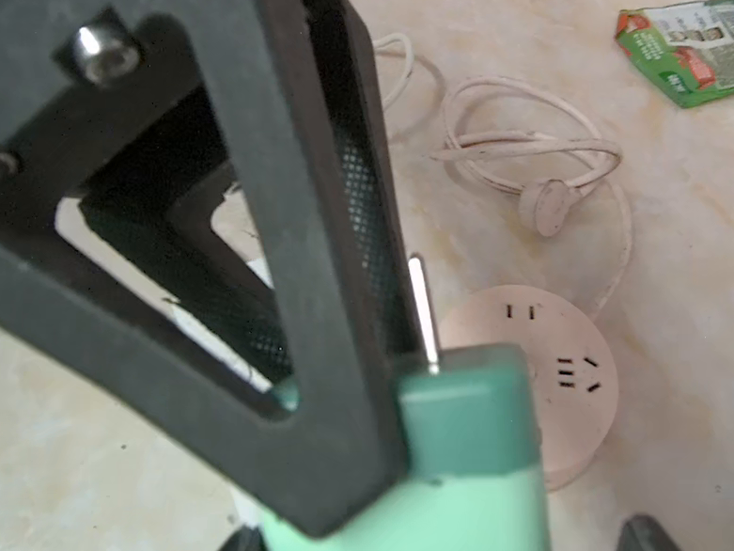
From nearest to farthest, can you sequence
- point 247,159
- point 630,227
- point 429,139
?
point 247,159 → point 630,227 → point 429,139

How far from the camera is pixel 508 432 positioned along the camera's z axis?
85 mm

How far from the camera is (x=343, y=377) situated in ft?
0.27

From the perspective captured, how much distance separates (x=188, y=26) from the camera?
77 millimetres

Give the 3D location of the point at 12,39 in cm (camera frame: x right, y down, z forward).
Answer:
(-4.3, -2.8, 8.0)

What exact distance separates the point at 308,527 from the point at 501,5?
22.23 inches

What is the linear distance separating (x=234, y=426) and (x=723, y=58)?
56.1cm

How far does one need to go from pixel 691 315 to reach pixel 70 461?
359mm

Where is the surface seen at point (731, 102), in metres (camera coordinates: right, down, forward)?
(0.306, -0.135, 0.484)

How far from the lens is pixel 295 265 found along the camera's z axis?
0.264 ft

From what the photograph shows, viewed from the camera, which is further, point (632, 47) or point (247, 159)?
point (632, 47)

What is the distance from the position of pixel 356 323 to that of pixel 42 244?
45mm

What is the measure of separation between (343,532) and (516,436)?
26mm

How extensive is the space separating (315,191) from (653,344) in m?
0.35

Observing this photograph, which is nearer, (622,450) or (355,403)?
(355,403)

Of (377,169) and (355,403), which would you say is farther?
(377,169)

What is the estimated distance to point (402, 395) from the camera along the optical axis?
3.43 inches

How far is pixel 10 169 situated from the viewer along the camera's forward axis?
0.288ft

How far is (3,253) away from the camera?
8.6cm

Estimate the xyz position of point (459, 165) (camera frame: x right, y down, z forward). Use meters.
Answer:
(0.069, -0.077, 0.455)

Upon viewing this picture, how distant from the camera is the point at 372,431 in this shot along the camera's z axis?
8.3 centimetres

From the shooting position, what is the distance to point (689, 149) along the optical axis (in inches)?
18.02

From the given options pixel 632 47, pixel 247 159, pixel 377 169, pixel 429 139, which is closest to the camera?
pixel 247 159
